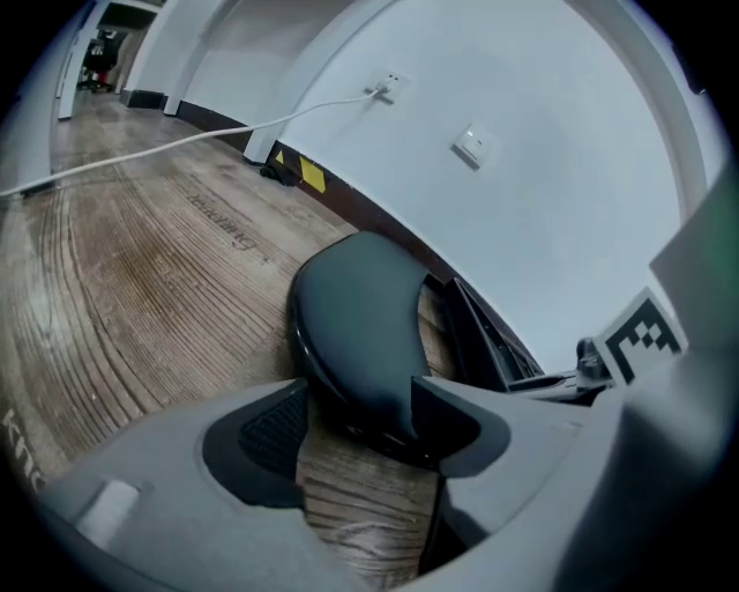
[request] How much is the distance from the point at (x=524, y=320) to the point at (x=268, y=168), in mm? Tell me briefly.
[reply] Close to 938 mm.
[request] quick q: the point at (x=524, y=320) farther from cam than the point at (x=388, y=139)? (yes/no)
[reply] Yes.
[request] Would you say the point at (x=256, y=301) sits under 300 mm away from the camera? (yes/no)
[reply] Yes.
